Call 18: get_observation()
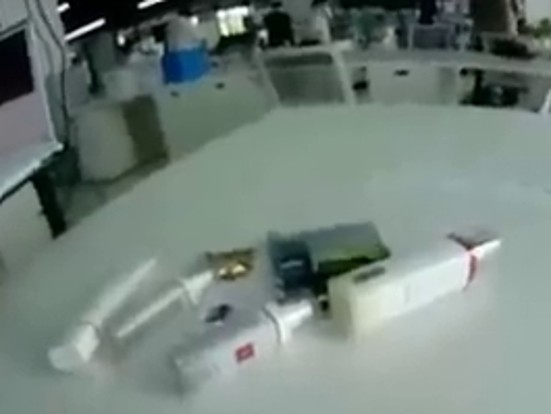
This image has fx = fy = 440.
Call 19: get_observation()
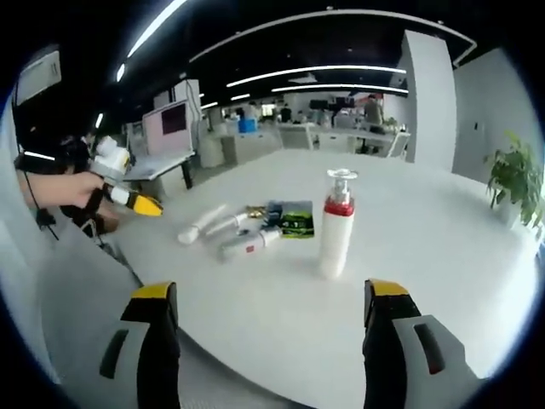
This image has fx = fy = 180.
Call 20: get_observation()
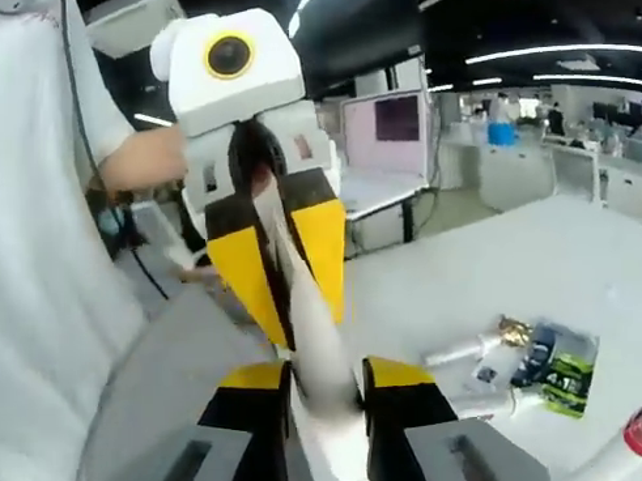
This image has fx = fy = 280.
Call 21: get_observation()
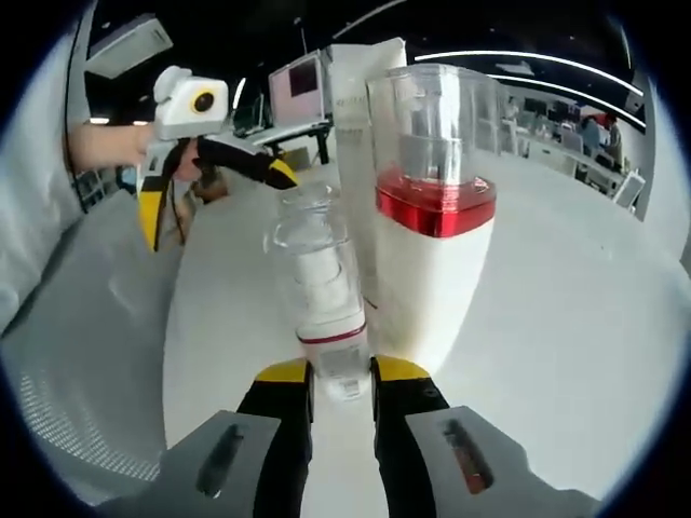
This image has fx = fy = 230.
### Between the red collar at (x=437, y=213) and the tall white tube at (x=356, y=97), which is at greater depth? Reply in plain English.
The tall white tube is the more distant one.

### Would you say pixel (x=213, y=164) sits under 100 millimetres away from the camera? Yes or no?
no

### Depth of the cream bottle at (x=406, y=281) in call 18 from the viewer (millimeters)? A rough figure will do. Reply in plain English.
Depth: 326 millimetres.

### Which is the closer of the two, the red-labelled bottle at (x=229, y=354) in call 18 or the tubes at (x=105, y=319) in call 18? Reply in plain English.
Going with the red-labelled bottle.

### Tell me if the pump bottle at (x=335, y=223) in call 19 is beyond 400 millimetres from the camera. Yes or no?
no

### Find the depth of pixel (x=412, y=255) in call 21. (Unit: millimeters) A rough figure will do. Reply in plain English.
Around 71 millimetres.

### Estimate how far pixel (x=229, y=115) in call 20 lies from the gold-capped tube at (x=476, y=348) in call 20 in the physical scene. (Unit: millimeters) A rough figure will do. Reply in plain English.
Estimated: 361 millimetres.

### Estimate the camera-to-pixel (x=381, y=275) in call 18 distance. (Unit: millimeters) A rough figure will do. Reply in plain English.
About 325 millimetres from the camera.

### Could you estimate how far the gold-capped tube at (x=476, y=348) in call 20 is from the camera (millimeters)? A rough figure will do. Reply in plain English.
I'd say 295 millimetres.

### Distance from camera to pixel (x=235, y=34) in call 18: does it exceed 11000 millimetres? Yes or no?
no

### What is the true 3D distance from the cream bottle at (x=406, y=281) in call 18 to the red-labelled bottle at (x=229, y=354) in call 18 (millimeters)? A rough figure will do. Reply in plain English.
They're about 146 millimetres apart.

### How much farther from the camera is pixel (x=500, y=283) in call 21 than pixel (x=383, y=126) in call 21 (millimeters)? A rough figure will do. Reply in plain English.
Around 108 millimetres deeper.

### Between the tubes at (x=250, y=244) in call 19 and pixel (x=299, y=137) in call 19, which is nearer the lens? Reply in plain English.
The nearer one is the tubes at (x=250, y=244) in call 19.

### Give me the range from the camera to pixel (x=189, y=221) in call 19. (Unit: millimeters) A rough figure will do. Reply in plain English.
The camera is 466 millimetres from pixel (x=189, y=221) in call 19.

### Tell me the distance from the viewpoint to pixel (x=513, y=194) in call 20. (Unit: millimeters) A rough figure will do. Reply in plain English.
I'd say 2294 millimetres.

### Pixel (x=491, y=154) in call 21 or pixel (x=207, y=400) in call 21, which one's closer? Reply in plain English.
pixel (x=207, y=400) in call 21

